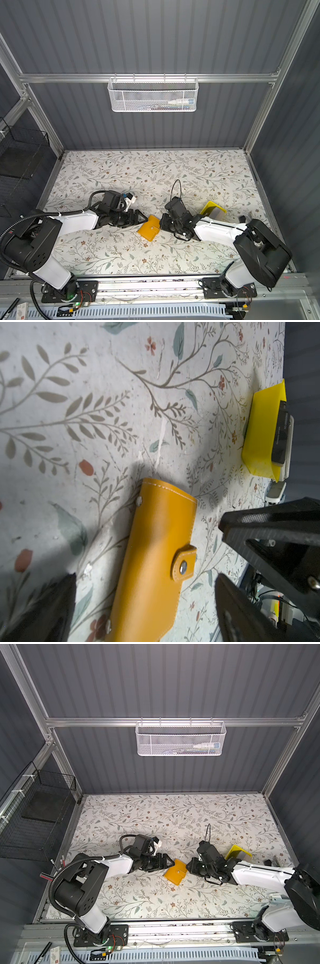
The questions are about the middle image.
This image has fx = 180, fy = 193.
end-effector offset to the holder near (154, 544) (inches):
0.3 right, then 0.2 up, then 0.9 forward
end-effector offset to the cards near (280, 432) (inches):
8.5 right, then 1.1 up, then 8.6 forward
